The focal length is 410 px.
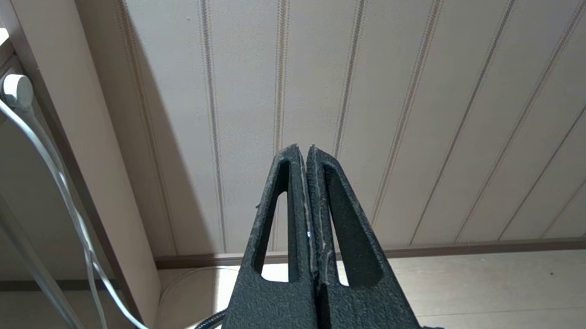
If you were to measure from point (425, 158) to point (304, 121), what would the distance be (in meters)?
0.278

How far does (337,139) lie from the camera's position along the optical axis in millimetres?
796

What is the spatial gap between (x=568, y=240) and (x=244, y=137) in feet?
3.032

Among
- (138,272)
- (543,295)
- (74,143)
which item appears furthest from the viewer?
(543,295)

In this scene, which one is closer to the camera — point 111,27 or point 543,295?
point 111,27

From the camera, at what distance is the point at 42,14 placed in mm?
445

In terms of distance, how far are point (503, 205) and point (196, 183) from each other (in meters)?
0.723

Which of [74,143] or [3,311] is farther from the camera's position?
[3,311]

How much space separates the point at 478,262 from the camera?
1059 millimetres

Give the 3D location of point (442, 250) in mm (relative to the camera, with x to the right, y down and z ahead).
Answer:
(388, 223, 1071)

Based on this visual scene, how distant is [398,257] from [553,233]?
0.416 metres

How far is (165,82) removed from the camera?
2.199ft

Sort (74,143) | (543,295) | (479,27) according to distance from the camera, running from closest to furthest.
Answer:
1. (74,143)
2. (479,27)
3. (543,295)

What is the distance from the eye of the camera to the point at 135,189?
2.732 ft

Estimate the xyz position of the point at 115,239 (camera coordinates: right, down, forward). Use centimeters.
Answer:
(-30.6, 12.9, 67.6)

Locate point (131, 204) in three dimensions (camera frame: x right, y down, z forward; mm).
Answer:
(-329, 82, 800)

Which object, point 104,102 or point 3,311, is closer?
point 104,102

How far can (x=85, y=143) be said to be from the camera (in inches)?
22.25

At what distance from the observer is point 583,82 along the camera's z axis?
76.3 centimetres

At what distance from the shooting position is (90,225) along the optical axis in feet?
2.104

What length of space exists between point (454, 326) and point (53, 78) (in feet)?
3.094

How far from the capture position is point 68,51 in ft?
1.698

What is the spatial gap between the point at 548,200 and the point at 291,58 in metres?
0.740
